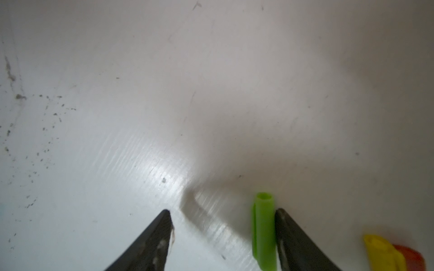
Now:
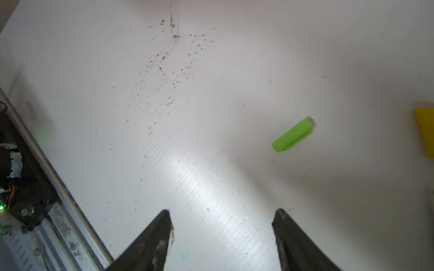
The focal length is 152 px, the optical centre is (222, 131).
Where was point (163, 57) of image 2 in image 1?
[4, 132]
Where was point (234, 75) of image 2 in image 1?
[113, 168]
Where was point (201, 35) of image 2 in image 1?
[54, 96]
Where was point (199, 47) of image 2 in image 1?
[54, 117]
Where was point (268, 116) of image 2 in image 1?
hidden
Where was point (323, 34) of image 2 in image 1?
[237, 105]
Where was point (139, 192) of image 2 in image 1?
out of view
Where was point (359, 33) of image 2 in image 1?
[291, 106]
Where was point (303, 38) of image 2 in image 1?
[207, 109]
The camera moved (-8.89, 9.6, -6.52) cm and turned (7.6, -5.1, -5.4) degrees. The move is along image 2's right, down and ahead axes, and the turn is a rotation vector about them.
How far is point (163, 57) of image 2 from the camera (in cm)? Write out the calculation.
In image 1: (4, 132)
Lens distortion: small, but non-square pixels can throw off triangulation
Depth by eye ≈ 20.6 cm
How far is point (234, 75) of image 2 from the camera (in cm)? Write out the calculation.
In image 1: (113, 168)
Lens distortion: small
With the camera's turn undone = (113, 168) rotated by (-7.6, 5.1, 5.4) degrees = (125, 177)
Shift in x = 125 − 234 = -109 px
Pixels from centre = 125 − 222 = -97 px
Depth = (focal length × move right − pixels from centre × move ahead) ÷ shift = (152 × (-8.89) − (-97) × (-6.52)) ÷ (-109) = (-1351.28 − 632.44) ÷ (-109) = -1983.72 ÷ (-109) = 18.2 cm
